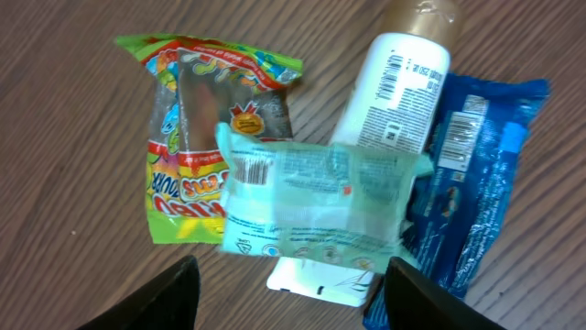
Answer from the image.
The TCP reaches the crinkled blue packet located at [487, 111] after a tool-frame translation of 12.0 cm to the right, 2.5 cm up and 10.6 cm forward.
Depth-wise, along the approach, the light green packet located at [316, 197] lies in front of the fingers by 7.4 cm.
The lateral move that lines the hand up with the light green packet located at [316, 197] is 1.4 cm to the right.
